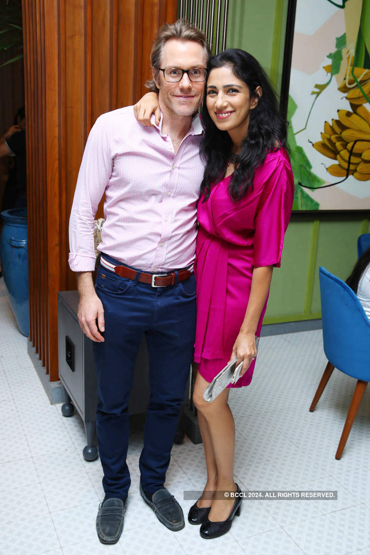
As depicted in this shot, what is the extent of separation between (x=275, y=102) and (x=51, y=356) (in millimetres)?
1809

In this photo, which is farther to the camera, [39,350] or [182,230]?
[39,350]

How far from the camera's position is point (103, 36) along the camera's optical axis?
2460 millimetres

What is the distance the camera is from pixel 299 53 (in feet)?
11.4

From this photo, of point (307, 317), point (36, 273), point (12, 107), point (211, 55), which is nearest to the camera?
point (211, 55)

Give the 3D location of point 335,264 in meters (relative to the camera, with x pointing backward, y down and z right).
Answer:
(-4.19, -0.10, 1.22)

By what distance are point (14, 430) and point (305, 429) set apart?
4.84 feet

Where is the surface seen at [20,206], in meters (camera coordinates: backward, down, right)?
(-4.17, -0.58, -1.33)

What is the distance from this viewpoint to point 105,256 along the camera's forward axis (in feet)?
5.94

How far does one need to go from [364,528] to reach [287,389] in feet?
3.75

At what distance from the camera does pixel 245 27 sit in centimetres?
332

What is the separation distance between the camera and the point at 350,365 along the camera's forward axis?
97.4 inches

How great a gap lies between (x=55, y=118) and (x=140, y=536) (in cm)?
187

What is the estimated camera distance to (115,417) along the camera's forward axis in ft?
6.20

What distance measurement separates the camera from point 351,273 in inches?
105

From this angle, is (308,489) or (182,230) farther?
(308,489)

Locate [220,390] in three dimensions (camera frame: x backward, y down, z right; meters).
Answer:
(-1.65, 0.36, 0.11)

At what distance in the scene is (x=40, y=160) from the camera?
2.70 m

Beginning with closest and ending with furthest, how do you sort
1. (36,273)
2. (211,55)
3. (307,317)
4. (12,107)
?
(211,55) < (36,273) < (307,317) < (12,107)

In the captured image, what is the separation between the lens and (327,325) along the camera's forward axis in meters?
2.58

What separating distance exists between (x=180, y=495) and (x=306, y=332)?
2232mm

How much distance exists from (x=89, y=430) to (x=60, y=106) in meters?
1.52

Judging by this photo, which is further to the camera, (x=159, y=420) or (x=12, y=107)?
(x=12, y=107)
